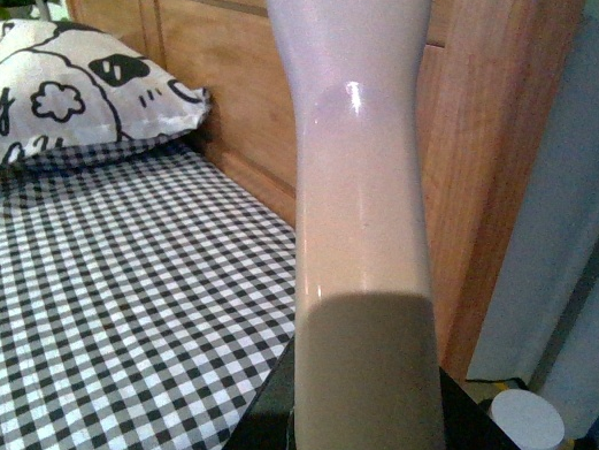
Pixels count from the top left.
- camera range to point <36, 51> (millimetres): 732
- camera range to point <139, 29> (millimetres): 908
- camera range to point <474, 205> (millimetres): 373
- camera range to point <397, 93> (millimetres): 89
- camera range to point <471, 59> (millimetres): 336
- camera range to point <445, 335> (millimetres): 444
